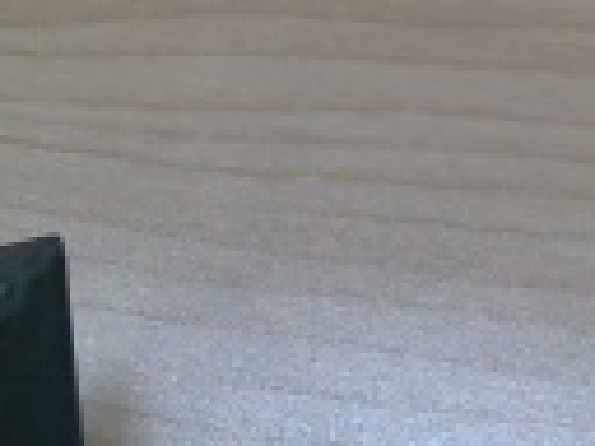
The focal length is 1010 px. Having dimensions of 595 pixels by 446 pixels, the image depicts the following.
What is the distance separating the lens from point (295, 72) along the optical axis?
0.13 m

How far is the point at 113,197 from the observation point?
0.12 meters

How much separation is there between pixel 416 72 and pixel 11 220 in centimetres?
5.2

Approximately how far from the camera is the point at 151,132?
0.412 ft

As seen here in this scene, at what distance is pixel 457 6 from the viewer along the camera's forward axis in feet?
0.43

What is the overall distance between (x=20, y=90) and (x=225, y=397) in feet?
0.16

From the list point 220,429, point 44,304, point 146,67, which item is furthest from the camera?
point 146,67

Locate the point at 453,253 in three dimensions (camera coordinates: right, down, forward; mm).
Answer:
(18, 3, 115)

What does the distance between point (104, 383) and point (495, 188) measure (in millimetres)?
50

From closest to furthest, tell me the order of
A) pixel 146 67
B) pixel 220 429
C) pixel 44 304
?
pixel 44 304, pixel 220 429, pixel 146 67

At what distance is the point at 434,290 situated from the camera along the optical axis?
11.3 centimetres

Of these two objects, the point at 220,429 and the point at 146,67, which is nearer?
the point at 220,429

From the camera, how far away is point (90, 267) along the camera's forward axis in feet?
0.38

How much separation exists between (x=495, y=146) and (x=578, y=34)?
0.02 meters

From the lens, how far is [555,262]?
0.373ft

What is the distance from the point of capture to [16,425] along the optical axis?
0.08m

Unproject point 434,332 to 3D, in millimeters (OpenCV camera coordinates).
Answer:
(15, 12, 110)

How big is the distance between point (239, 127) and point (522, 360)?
4.5 cm

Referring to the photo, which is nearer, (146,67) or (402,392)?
(402,392)

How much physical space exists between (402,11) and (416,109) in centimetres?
1.6

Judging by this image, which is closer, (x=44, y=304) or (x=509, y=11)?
(x=44, y=304)

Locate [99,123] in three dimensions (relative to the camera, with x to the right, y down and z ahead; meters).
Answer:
(-0.024, -0.012, 0.127)

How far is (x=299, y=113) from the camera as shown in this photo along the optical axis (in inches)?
4.95
